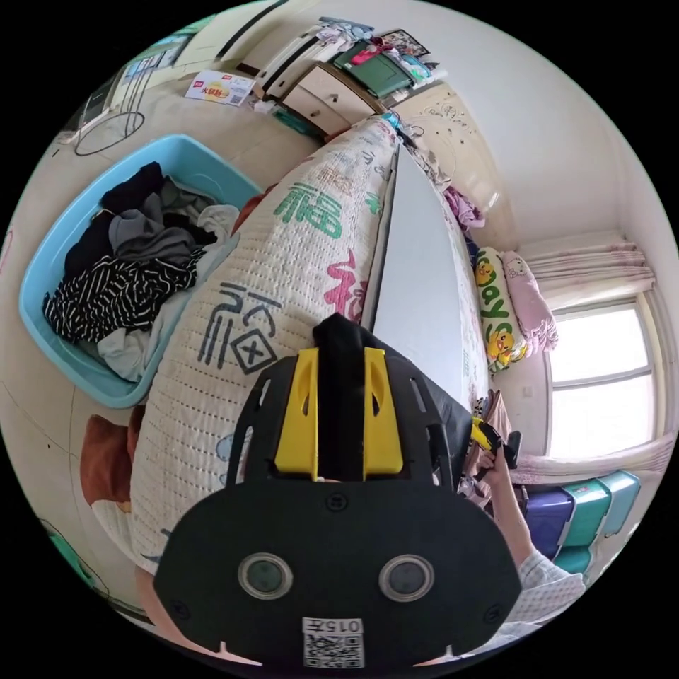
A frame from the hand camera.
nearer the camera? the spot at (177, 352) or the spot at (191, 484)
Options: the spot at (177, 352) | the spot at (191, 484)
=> the spot at (191, 484)
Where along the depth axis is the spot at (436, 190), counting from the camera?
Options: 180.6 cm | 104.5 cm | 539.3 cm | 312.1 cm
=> 104.5 cm
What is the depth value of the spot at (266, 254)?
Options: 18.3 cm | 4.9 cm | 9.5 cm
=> 18.3 cm
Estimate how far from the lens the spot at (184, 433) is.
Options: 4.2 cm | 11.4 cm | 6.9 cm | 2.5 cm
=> 11.4 cm
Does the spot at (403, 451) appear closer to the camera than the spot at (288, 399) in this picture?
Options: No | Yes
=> Yes
